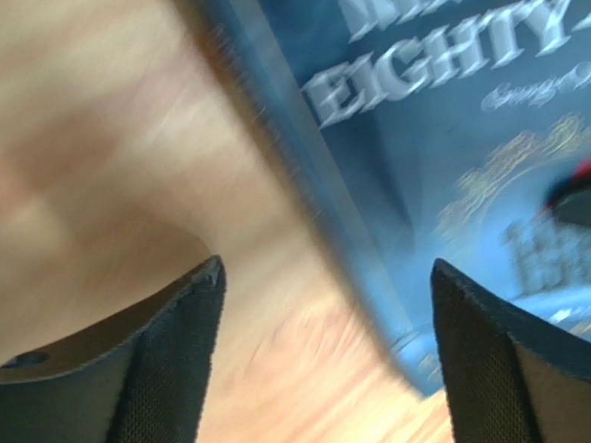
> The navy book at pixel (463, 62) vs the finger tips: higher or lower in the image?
higher
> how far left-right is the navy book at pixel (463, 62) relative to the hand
3.9 centimeters right
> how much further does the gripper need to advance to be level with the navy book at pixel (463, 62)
4.2 centimeters
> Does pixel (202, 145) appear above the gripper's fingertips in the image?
yes
